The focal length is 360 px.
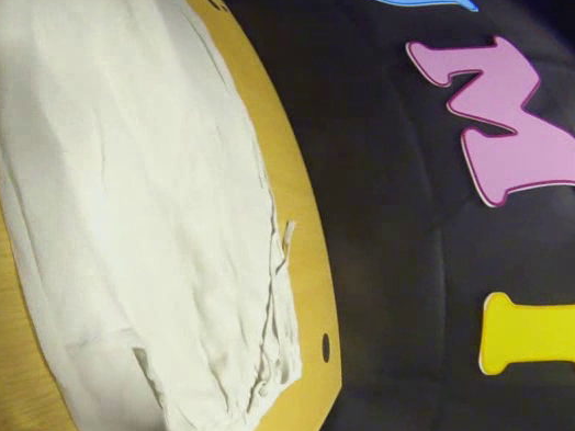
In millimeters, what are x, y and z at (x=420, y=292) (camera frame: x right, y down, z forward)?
(291, 154, 692)

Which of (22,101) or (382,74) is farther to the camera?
(382,74)

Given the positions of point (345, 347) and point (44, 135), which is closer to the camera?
point (44, 135)

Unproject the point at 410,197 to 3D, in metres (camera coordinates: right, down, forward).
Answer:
(0.265, -0.053, 0.714)

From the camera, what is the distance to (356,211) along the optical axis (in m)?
0.76

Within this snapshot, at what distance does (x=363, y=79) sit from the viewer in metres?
0.74

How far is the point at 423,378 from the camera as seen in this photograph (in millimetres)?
662

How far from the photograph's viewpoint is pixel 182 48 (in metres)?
0.37

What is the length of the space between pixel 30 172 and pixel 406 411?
0.83 m

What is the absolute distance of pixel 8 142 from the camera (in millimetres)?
123

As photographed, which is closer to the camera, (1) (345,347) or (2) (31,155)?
(2) (31,155)

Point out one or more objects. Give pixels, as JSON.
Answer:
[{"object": "trousers", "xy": [137, 217]}]

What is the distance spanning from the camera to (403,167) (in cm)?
71.7

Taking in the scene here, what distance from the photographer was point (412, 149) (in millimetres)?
706

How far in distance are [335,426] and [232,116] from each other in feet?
2.58

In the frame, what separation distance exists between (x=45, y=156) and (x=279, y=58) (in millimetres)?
818

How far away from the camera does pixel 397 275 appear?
71.7 cm

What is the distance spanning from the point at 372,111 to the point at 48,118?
698mm
